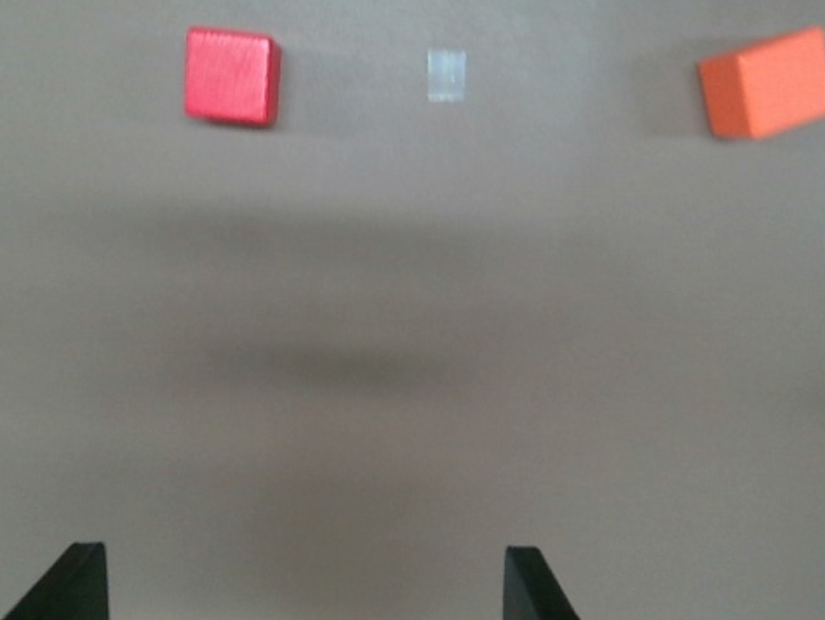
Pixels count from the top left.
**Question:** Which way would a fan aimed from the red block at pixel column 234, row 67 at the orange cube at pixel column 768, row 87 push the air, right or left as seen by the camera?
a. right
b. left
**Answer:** a

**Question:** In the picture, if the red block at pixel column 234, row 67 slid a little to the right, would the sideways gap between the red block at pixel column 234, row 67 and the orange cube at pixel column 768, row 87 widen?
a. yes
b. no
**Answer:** b

